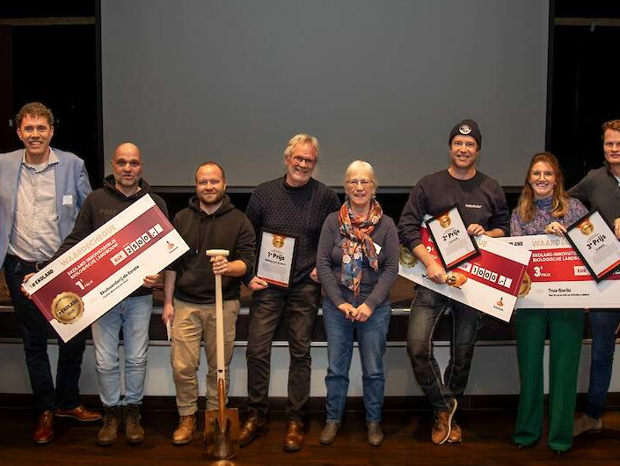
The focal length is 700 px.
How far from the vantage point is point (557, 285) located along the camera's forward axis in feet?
10.7

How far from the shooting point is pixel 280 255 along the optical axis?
10.9ft

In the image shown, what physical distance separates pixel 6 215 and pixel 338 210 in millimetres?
1566

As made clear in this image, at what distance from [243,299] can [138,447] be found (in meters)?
1.19

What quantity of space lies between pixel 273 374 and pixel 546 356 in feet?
4.94

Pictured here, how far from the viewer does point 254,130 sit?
655 cm

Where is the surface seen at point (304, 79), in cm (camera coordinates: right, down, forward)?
(-5, -141, 646)

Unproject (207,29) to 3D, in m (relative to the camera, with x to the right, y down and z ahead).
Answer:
(-0.94, -1.86, 6.39)

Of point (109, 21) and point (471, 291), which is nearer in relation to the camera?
point (471, 291)

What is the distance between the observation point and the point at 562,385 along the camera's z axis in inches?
130

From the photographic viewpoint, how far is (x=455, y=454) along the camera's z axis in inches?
130

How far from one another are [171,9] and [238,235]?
3823 millimetres

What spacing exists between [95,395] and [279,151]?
3.32 meters

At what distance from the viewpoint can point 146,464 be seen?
3177 millimetres

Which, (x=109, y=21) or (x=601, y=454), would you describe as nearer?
(x=601, y=454)

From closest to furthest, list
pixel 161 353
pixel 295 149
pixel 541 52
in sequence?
pixel 295 149
pixel 161 353
pixel 541 52

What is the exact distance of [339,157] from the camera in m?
6.57

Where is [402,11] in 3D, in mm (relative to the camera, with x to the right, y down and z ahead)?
(832, -1999, 6328)

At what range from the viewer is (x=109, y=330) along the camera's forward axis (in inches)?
132

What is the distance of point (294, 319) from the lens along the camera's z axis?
3415 mm

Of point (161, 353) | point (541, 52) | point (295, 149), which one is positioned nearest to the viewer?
point (295, 149)

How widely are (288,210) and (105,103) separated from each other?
3.85 metres

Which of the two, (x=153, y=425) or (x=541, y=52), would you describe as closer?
(x=153, y=425)
